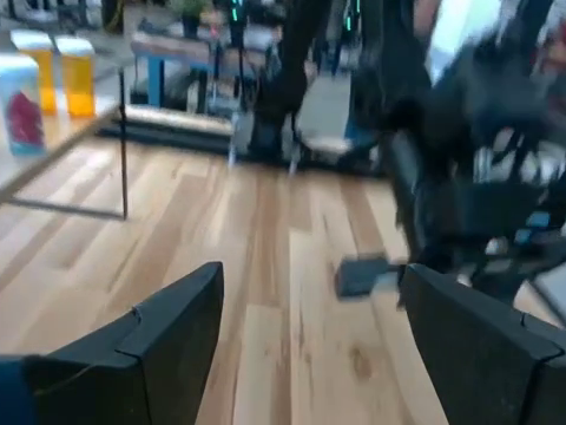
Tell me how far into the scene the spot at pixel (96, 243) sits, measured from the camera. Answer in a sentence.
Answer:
From the viewpoint of this photo, the spot at pixel (96, 243) is 16.7 in away.
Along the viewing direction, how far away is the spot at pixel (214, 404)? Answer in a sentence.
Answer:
From the viewpoint of this photo, the spot at pixel (214, 404) is 11.4 in away.
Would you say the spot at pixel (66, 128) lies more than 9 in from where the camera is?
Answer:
yes
